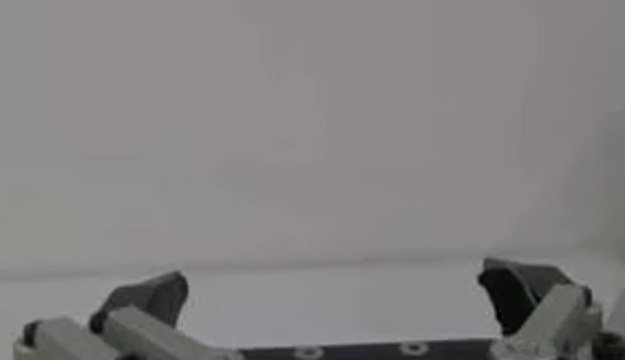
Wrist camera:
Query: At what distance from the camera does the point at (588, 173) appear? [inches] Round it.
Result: 23 inches
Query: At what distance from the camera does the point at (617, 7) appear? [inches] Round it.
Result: 22 inches
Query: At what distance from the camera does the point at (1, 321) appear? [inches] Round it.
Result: 21 inches
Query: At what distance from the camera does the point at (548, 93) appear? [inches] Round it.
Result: 23 inches
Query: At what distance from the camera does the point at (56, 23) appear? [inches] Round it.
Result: 21 inches
